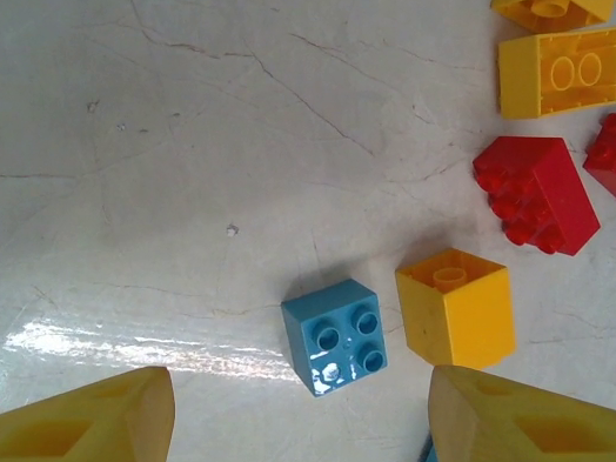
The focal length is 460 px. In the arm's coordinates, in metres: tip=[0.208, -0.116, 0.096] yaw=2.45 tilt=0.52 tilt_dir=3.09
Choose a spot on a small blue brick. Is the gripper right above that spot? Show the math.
Small blue brick: pixel (335, 336)
Going straight down, the gripper lands at: (205, 284)
Offset right in the image ≈ 0.040 m
Offset up in the image ≈ -0.019 m
Image right, in the arm's axes = (cos(yaw), sin(yaw)) = (cos(2.45), sin(2.45)) = (-0.770, 0.638)
Image up, in the arm's axes = (-sin(yaw), cos(yaw)) = (-0.638, -0.770)
Move = offset right × image right + offset up × image up = 0.040 × (-0.770, 0.638) + (-0.019) × (-0.638, -0.770) = (-0.019, 0.040) m
Target = tip + move = (0.208, -0.116) + (-0.019, 0.040) = (0.189, -0.076) m
Length of the move = √((-0.019)² + 0.040²) = 0.044 m
Lined up (within 0.02 m)? 0.044 ≥ 0.02, so no
